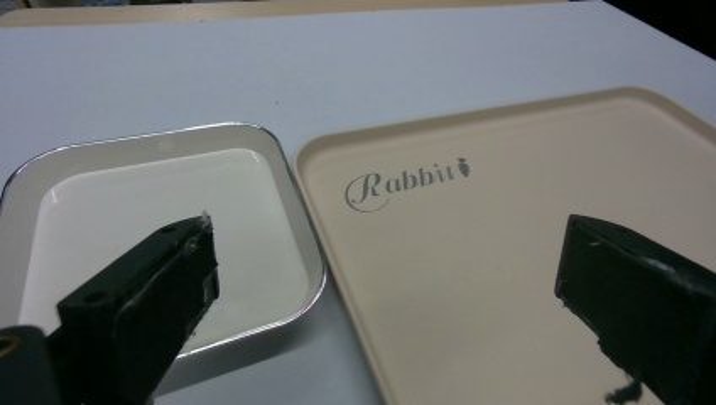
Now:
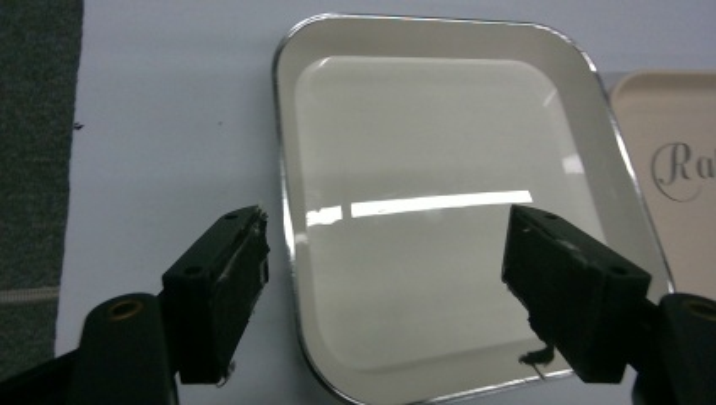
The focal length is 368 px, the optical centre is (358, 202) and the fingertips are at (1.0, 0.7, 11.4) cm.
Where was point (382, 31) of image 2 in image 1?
[114, 149]
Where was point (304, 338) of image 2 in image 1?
out of view
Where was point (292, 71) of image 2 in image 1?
[35, 193]
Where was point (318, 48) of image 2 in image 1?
[61, 171]
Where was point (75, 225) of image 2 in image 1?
out of view
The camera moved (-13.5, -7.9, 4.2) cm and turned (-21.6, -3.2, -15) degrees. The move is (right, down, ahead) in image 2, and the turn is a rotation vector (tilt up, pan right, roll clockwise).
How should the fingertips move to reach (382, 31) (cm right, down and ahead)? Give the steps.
Match in image 1: (114, 149)
Lens distortion: small
Without the rotation = (114, 149) rotated by (21.6, 3.2, 15) degrees = (148, -74)
Parallax in x = 148 − 382 = -234 px
Pixels from centre = 148 − 358 = -210 px
Depth = (focal length × move right − pixels from centre × move ahead) ÷ parallax = (368 × (-13.5) − (-210) × 4.2) ÷ (-234) = (-4968 − (-882)) ÷ (-234) = -4086 ÷ (-234) = 17.5 cm
Right of the camera = (x − centre x) × depth ÷ focal length = (382 − 358) × 17.5 ÷ 368 = 1.1 cm
Down from the camera = (y − centre y) × depth ÷ focal length = (31 − 202) × 17.5 ÷ 368 = -8.1 cm
Offset = (right, down, depth) − fingertips = (1.1, -8.1, 17.5) − (1.0, 0.7, 11.4) = (0.1, -8.8, 6.1) cm
Would the fingertips close on that exact spot? no
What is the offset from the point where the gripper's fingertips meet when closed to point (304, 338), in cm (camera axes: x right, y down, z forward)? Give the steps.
Match in image 1: out of view, so can't triangulate
Depth by eye ≈ 12.7 cm
Right of the camera = (x − centre x) × depth ÷ focal length = (304 − 358) × 12.7 ÷ 368 = -1.9 cm
Down from the camera = (y − centre y) × depth ÷ focal length = (338 − 202) × 12.7 ÷ 368 = 4.7 cm
Offset = (right, down, depth) − fingertips = (-1.9, 4.7, 12.7) − (1.0, 0.7, 11.4) = (-2.9, 4.0, 1.3) cm
Would the fingertips close on that exact spot? no
